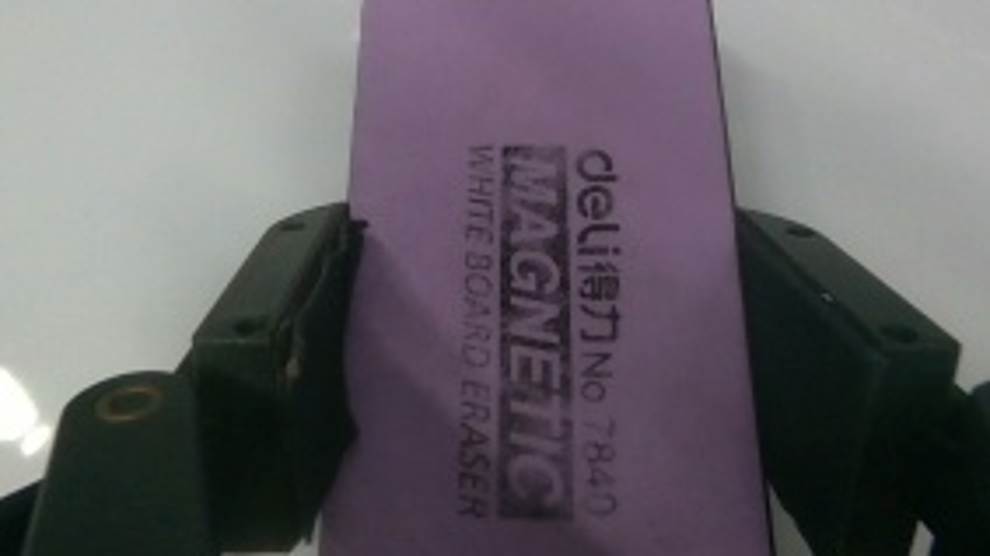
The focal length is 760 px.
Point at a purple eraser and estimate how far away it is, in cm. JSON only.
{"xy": [547, 512], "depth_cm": 7.9}
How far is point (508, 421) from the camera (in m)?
0.082
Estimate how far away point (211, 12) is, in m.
0.149
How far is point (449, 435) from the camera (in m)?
0.082
